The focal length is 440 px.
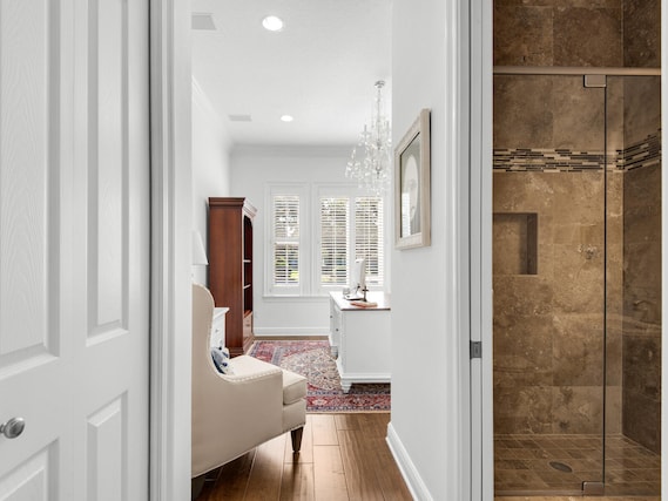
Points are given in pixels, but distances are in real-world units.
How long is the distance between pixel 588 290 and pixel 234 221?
3726 mm

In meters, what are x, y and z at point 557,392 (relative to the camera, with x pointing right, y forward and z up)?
(1.33, 2.67, -0.85)

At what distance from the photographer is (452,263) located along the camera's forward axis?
1.57m

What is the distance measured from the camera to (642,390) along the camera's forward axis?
247cm

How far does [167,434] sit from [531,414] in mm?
2145

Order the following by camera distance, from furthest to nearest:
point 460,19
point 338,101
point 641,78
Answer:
point 338,101, point 641,78, point 460,19

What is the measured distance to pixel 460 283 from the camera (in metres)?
1.53

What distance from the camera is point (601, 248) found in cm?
264

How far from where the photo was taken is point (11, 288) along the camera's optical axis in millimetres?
804

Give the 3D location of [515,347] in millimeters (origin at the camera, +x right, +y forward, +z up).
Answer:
(1103, 2710, -591)

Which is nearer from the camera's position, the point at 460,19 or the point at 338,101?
the point at 460,19

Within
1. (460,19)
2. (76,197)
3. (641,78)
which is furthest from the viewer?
(641,78)

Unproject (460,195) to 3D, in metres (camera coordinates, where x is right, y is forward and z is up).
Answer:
(0.44, 1.53, 0.19)

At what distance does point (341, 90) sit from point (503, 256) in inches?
102

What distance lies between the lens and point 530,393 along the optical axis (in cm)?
269

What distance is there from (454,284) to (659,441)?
1744 millimetres

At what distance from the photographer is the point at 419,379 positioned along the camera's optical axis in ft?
6.76

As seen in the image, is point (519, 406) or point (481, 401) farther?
point (519, 406)

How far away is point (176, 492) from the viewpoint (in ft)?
5.14

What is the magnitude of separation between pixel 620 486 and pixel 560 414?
0.44 meters

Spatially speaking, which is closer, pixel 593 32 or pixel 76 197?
pixel 76 197

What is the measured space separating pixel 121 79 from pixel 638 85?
105 inches

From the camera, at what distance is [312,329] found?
6.71m
